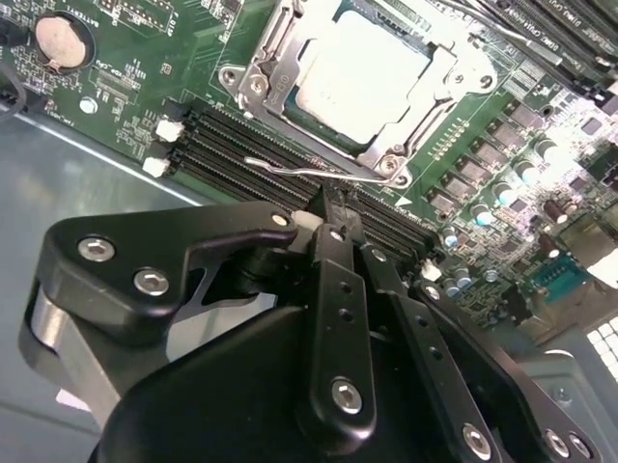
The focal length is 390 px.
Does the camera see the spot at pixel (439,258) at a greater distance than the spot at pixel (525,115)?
Yes
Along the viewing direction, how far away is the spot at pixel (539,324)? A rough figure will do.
206mm
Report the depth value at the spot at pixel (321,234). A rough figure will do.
117mm
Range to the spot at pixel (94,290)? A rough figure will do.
64mm
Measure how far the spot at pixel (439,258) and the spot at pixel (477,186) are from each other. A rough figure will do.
40mm
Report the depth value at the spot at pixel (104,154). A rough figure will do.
186mm
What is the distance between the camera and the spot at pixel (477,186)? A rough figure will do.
188mm
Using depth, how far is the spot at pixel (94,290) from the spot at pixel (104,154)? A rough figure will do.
145mm
